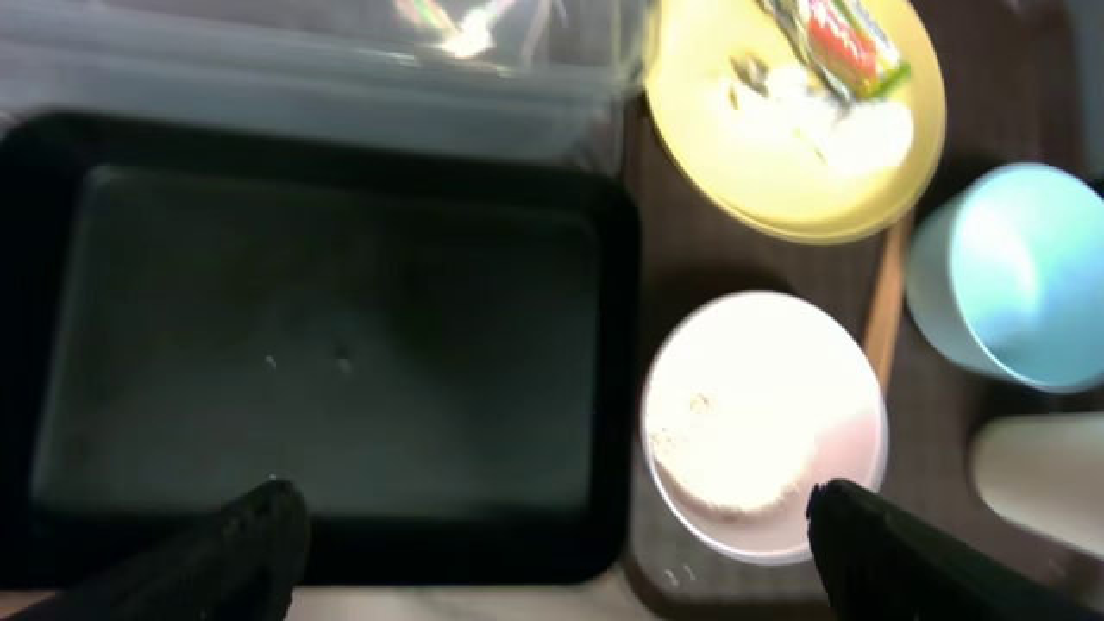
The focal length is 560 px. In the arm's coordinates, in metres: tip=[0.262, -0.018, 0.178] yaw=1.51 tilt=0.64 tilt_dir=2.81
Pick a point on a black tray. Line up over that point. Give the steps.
Black tray: pixel (301, 309)
Where the gripper would land: (481, 438)
Offset right in the picture: about -0.088 m
Offset up in the picture: about 0.061 m
Picture right, in the arm's axes = (cos(yaw), sin(yaw)) = (cos(1.51), sin(1.51)) = (0.061, 0.998)
Picture up, in the arm's axes = (-sin(yaw), cos(yaw)) = (-0.998, 0.061)
Move = offset right * picture right + offset up * picture up = -0.088 * (0.061, 0.998) + 0.061 * (-0.998, 0.061) = (-0.066, -0.084) m
Target = tip + move = (0.262, -0.018) + (-0.066, -0.084) = (0.196, -0.102) m
Distance to move = sqrt((-0.066)^2 + (-0.084)^2) = 0.107 m
Lined up before moving (within 0.02 m)? 0.107 >= 0.02, so no
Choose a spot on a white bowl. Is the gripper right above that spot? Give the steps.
White bowl: pixel (761, 342)
Where the gripper would land: (481, 438)
Offset right in the picture: about 0.144 m
Offset up in the picture: about 0.050 m
Picture right, in the arm's axes = (cos(yaw), sin(yaw)) = (cos(1.51), sin(1.51)) = (0.061, 0.998)
Picture up, in the arm's axes = (-sin(yaw), cos(yaw)) = (-0.998, 0.061)
Move = offset right * picture right + offset up * picture up = 0.144 * (0.061, 0.998) + 0.050 * (-0.998, 0.061) = (-0.041, 0.147) m
Target = tip + move = (0.262, -0.018) + (-0.041, 0.147) = (0.221, 0.129) m
Distance to move = sqrt((-0.041)^2 + 0.147^2) = 0.153 m
Lined up (within 0.02 m)? 0.153 >= 0.02, so no
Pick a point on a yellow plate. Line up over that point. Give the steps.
Yellow plate: pixel (752, 166)
Where the gripper would land: (481, 438)
Offset right in the picture: about 0.148 m
Offset up in the picture: about 0.151 m
Picture right, in the arm's axes = (cos(yaw), sin(yaw)) = (cos(1.51), sin(1.51)) = (0.061, 0.998)
Picture up, in the arm's axes = (-sin(yaw), cos(yaw)) = (-0.998, 0.061)
Move = offset right * picture right + offset up * picture up = 0.148 * (0.061, 0.998) + 0.151 * (-0.998, 0.061) = (-0.142, 0.157) m
Target = tip + move = (0.262, -0.018) + (-0.142, 0.157) = (0.120, 0.139) m
Distance to move = sqrt((-0.142)^2 + 0.157^2) = 0.212 m
Lined up before moving (within 0.02 m)? 0.212 >= 0.02, so no
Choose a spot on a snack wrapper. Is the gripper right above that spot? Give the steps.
Snack wrapper: pixel (840, 42)
Where the gripper would land: (481, 438)
Offset right in the picture: about 0.203 m
Offset up in the picture: about 0.230 m
Picture right, in the arm's axes = (cos(yaw), sin(yaw)) = (cos(1.51), sin(1.51)) = (0.061, 0.998)
Picture up, in the arm's axes = (-sin(yaw), cos(yaw)) = (-0.998, 0.061)
Move = offset right * picture right + offset up * picture up = 0.203 * (0.061, 0.998) + 0.230 * (-0.998, 0.061) = (-0.217, 0.217) m
Target = tip + move = (0.262, -0.018) + (-0.217, 0.217) = (0.045, 0.199) m
Distance to move = sqrt((-0.217)^2 + 0.217^2) = 0.307 m
Lined up (within 0.02 m)? 0.307 >= 0.02, so no
